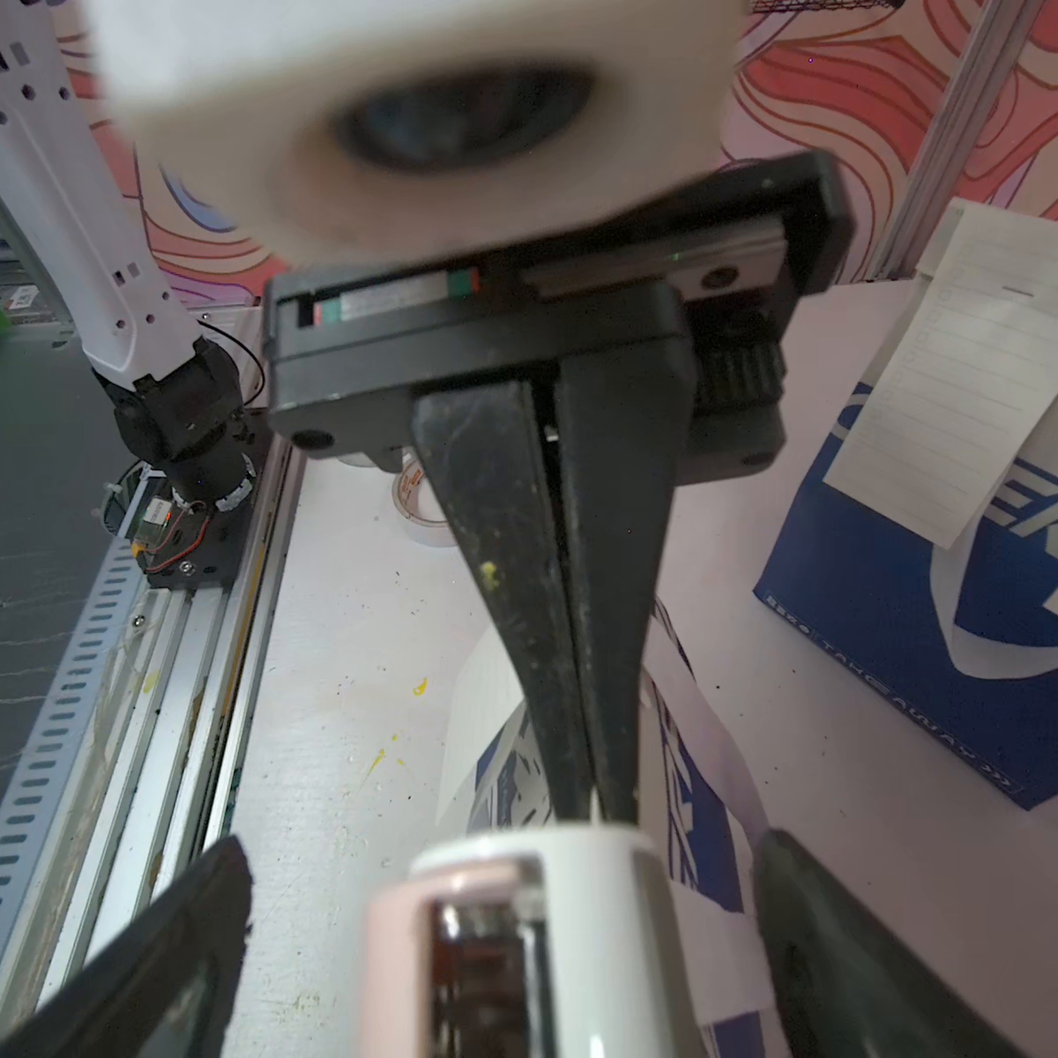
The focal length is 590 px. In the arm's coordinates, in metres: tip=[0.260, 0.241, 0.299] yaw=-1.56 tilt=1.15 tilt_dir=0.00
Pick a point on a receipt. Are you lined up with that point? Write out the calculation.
Receipt: pixel (1032, 284)
Spot straight below the gripper: (512, 865)
Error right in the picture ~ 0.243 m
Error up in the picture ~ 0.236 m
Picture right, in the arm's axes = (cos(yaw), sin(yaw)) = (cos(-1.56), sin(-1.56)) = (0.011, -1.000)
Picture up, in the arm's axes = (-sin(yaw), cos(yaw)) = (1.000, 0.011)
Move = error right * picture right + error up * picture up = 0.243 * (0.011, -1.000) + 0.236 * (1.000, 0.011) = (0.239, -0.240) m
Goal = tip + move = (0.260, 0.241) + (0.239, -0.240) = (0.499, 0.001) m
Distance to move = sqrt(0.239**2 + (-0.240)**2) = 0.339 m
Lined up (within 0.02 m)? 0.339 >= 0.02, so no
